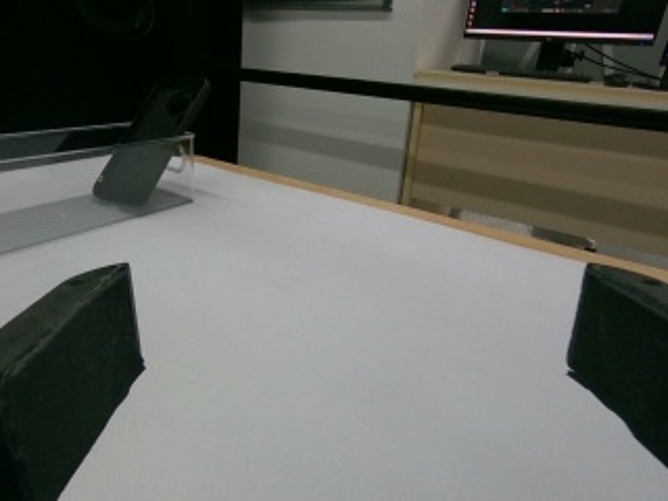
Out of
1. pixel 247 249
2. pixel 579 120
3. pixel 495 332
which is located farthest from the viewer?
pixel 579 120

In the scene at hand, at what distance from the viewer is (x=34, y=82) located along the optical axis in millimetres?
1058

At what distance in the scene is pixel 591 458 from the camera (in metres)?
0.210

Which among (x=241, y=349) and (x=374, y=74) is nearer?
(x=241, y=349)

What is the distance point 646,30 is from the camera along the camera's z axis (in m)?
1.466

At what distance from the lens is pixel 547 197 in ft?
4.631

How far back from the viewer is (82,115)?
1183 millimetres

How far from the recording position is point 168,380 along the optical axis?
9.16 inches

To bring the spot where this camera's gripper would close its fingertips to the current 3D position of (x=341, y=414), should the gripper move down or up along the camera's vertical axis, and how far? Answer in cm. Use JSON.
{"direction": "down", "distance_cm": 7.4}

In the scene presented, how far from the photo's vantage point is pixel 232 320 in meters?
0.289

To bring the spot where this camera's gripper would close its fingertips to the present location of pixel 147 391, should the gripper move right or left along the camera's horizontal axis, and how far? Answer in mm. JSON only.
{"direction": "left", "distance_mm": 98}

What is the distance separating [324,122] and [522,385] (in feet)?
5.048

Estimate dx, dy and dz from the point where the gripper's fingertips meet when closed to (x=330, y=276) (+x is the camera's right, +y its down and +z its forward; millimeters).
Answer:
(-6, 14, 247)

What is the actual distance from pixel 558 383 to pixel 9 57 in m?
1.257

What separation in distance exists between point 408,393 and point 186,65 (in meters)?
1.429

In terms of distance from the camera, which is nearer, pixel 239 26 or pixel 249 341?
pixel 249 341

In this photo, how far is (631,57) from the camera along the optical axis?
178.9cm

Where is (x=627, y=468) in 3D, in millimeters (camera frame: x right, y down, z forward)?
(130, 97, 207)

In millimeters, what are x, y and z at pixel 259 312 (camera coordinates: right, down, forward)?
(-50, 41, 301)

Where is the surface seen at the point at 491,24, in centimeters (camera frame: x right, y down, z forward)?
(57.9, -83.5, 169.1)

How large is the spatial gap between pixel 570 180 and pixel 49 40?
4.771 ft

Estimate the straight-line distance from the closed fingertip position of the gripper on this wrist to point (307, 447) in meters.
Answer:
0.121

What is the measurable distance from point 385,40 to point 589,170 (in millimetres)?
734

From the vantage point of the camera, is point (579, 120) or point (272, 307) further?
point (579, 120)

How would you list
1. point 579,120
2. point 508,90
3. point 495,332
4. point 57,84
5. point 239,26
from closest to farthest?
point 495,332
point 579,120
point 57,84
point 508,90
point 239,26

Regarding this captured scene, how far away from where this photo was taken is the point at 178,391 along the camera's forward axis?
22.6cm

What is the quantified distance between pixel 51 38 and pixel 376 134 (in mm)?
997
